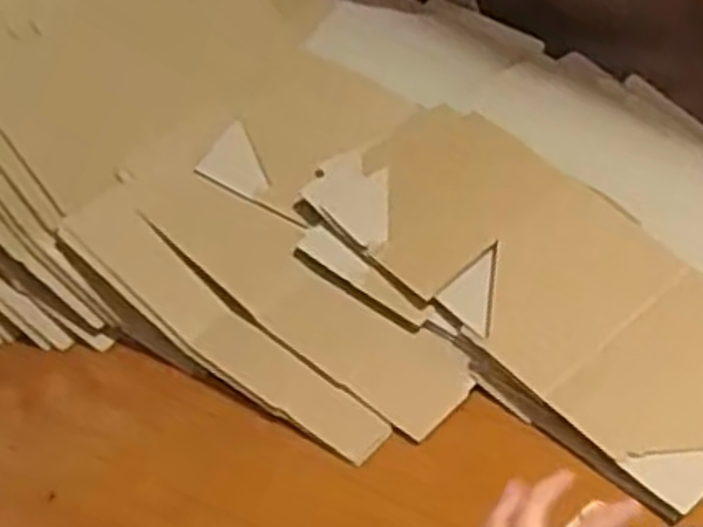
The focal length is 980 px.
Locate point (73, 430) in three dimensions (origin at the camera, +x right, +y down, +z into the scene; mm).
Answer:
(-206, 132, 828)

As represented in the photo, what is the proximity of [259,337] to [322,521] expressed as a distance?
0.534ft

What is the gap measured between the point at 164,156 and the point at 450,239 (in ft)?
0.807

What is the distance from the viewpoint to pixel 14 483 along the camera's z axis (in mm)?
803

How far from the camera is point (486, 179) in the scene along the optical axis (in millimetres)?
839

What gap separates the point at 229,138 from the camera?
0.901 metres

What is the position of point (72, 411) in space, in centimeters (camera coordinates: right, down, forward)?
(-21.1, 12.0, 84.5)

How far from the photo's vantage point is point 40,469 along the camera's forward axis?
0.808 meters

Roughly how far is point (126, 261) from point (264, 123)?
0.169m

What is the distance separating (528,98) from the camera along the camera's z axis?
0.945 m

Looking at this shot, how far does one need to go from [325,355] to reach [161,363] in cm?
14.6

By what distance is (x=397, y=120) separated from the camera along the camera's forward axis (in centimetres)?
92.0

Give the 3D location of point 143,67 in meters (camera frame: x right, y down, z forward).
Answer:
(-0.159, -0.158, 0.893)

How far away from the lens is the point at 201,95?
91.1 centimetres

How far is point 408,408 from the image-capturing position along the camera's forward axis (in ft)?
2.476

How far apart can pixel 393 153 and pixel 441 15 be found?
202 millimetres

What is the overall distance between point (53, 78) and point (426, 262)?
12.54 inches

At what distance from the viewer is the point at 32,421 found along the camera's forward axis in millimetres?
863
